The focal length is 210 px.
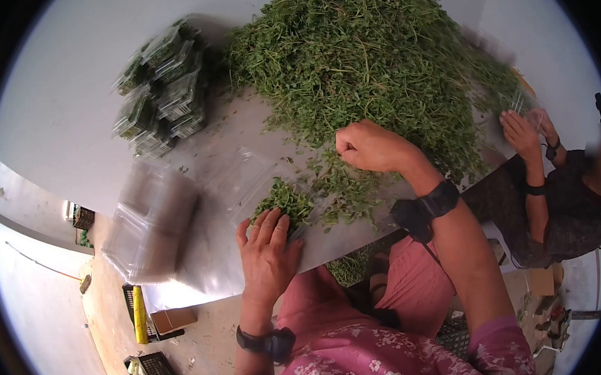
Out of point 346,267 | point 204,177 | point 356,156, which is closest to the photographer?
point 356,156

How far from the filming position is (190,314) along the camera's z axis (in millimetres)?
1104

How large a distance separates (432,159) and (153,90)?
29.19 inches

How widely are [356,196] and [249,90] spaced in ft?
1.35

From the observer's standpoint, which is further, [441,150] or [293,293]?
[293,293]

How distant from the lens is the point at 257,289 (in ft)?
0.93

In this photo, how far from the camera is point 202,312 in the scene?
1.12m

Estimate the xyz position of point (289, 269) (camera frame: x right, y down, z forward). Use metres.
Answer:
(-0.017, 0.125, 0.301)

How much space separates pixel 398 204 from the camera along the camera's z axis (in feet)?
0.84

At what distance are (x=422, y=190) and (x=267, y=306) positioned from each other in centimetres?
27.9

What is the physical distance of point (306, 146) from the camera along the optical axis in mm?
429

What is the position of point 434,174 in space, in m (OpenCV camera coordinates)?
(0.168, -0.018, 0.224)

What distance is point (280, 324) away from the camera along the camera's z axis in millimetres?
445

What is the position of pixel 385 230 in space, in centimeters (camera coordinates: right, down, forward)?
(15.1, 7.4, 34.2)

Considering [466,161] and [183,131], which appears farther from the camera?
[183,131]

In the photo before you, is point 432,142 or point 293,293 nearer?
point 432,142

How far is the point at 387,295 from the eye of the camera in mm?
351

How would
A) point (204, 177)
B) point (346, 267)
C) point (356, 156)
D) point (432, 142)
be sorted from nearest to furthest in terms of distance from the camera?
point (356, 156)
point (432, 142)
point (204, 177)
point (346, 267)

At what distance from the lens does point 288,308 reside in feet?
1.52

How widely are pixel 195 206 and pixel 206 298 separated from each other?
0.20 meters

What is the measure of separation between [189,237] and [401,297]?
45.2 centimetres

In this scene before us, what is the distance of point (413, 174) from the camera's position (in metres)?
0.23

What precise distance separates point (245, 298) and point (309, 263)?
12.7 centimetres
